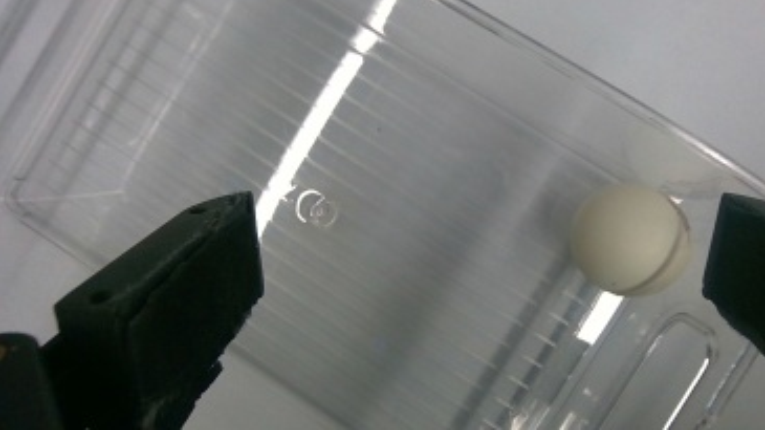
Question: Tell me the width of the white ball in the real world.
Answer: Side to side, the width of the white ball is about 3.7 cm.

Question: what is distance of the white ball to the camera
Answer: From the lens, the white ball is about 14.6 cm away.

